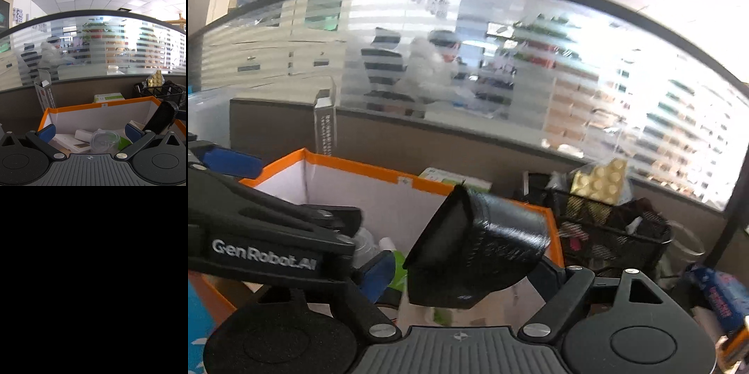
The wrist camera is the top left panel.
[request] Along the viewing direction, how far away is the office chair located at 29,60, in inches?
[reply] Approx. 11.3 inches.
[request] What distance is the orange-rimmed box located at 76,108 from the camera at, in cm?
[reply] Approx. 24.4 centimeters.
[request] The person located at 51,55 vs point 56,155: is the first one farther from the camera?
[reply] Yes.
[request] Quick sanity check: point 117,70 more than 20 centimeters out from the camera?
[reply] Yes.
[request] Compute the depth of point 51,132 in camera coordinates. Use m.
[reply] Approx. 0.121 meters.
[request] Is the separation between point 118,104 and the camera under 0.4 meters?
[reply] Yes.
